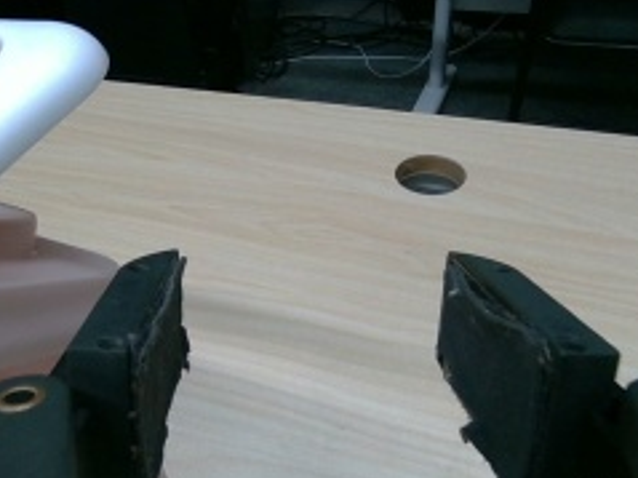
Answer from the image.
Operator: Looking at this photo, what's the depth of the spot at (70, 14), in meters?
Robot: approx. 1.533 m
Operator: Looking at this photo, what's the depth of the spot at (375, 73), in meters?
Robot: approx. 1.844 m
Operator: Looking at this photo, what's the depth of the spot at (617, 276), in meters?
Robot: approx. 0.348 m
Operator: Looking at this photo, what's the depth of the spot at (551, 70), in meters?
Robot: approx. 1.803 m
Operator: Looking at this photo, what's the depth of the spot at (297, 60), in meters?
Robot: approx. 1.941 m
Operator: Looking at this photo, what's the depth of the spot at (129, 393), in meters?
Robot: approx. 0.068 m
